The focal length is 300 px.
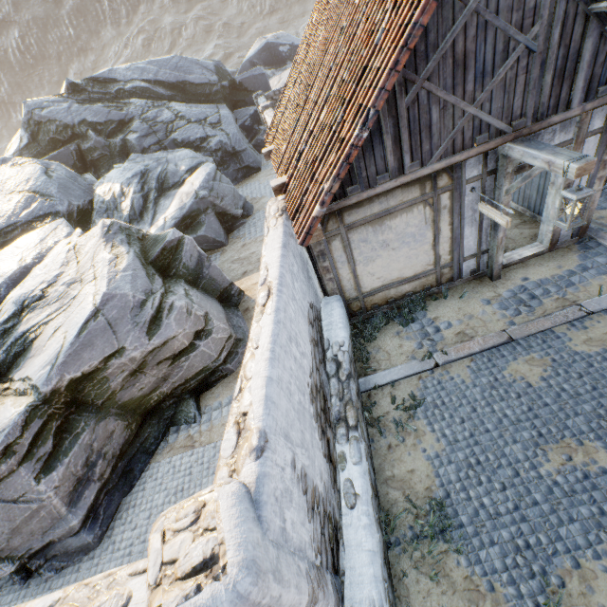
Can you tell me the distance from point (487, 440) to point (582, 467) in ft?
3.64

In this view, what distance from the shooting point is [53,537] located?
5219 millimetres

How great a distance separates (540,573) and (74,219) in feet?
50.5

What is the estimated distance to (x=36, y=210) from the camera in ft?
35.7

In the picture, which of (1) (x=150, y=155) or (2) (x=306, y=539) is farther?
(1) (x=150, y=155)

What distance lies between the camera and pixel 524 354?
17.7 ft

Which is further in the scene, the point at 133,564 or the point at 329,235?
the point at 329,235

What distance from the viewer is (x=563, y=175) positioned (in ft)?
13.4

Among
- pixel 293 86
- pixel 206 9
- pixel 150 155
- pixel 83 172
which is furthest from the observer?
pixel 206 9

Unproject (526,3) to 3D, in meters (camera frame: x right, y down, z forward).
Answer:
(2.83, -3.80, 3.84)

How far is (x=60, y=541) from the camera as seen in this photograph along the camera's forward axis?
17.3 ft

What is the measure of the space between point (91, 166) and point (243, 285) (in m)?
15.1

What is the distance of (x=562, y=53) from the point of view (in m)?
4.26

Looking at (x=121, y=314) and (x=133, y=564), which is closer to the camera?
(x=133, y=564)

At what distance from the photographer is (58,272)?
6.94 meters

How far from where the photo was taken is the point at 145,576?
6.84 feet

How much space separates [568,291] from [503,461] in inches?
150

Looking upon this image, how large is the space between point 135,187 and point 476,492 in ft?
49.5

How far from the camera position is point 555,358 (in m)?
5.19

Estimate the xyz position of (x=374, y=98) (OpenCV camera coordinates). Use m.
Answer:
(0.86, -2.49, 3.68)

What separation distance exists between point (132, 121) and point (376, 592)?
2205cm

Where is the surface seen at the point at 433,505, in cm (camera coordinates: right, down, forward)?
(178, 277, 414)

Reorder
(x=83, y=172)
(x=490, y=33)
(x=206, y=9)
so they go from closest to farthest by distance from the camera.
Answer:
1. (x=490, y=33)
2. (x=83, y=172)
3. (x=206, y=9)
